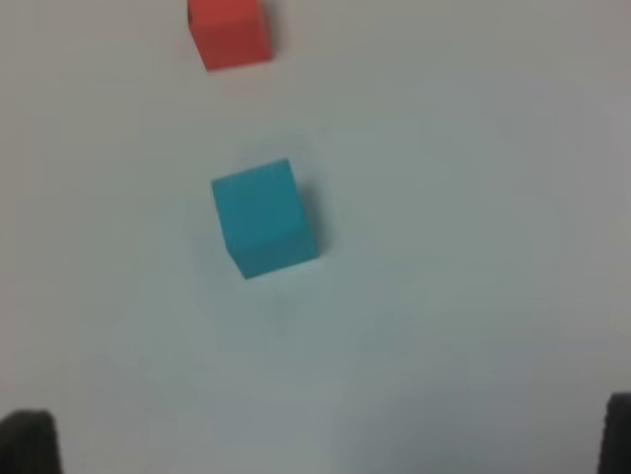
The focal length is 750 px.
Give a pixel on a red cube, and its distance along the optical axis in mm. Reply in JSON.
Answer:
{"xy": [228, 14], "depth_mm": 407}

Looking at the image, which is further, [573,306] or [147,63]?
[147,63]

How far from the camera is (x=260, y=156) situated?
0.41m

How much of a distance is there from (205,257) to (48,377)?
96mm

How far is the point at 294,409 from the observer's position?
0.34 meters

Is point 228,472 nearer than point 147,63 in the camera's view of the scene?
Yes

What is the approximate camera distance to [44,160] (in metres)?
0.42

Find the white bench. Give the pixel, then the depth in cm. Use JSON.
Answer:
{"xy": [492, 145], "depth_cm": 39.2}

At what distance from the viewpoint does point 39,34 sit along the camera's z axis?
47.1 cm

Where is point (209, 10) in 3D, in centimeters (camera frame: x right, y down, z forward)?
(-5.8, -12.2, 40.9)

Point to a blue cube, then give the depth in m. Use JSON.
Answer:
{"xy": [262, 216], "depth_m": 0.344}

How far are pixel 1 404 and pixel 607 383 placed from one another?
0.925ft

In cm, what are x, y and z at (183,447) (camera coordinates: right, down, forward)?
(-6.1, 9.7, 34.1)

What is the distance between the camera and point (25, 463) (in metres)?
0.10

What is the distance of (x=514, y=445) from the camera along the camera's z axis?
0.32m

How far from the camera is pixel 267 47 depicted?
0.43 metres

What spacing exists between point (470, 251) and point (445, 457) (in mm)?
100

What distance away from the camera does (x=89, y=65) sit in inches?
17.86

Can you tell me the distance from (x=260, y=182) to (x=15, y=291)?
14.7 centimetres
